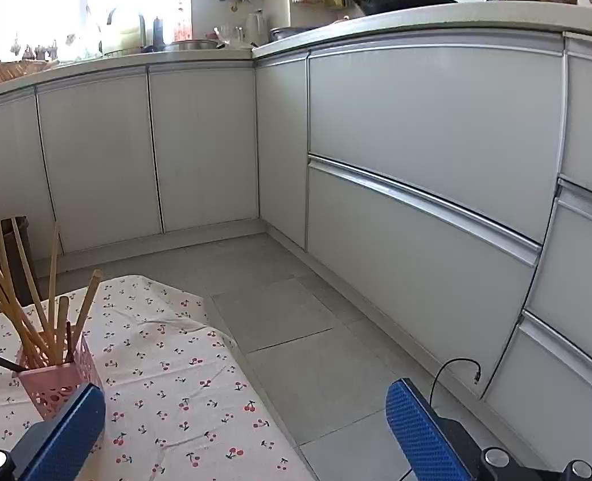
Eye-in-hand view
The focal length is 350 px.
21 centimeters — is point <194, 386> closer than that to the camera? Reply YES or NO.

NO

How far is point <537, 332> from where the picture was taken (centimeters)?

46.0

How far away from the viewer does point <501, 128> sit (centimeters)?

47.6

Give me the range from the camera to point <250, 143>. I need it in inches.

52.4

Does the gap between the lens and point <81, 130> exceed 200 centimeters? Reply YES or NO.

NO

